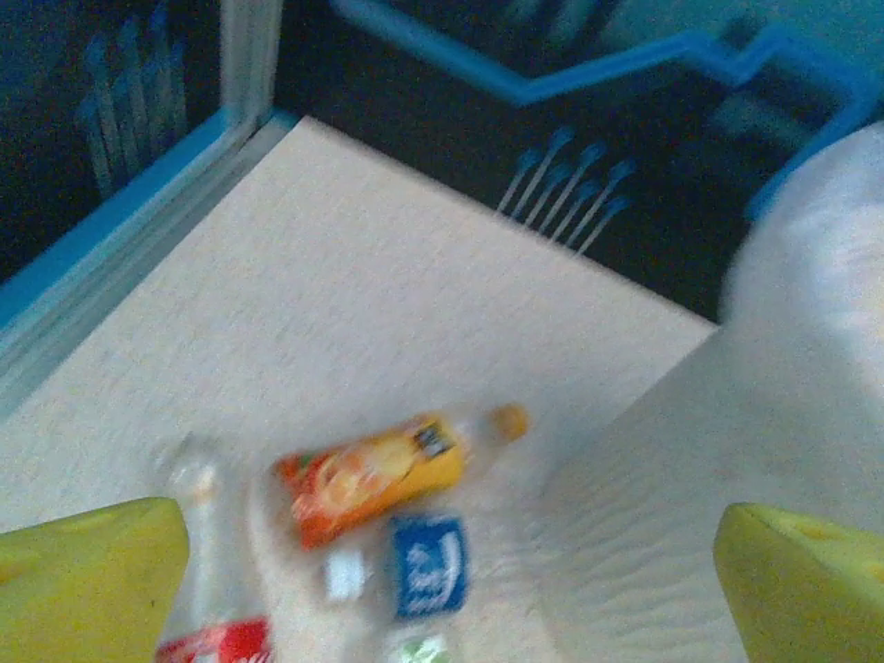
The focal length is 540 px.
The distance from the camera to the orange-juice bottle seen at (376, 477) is 35.9 cm.
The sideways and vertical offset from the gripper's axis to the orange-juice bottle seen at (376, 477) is 4.9 cm to the left and 17.7 cm down.
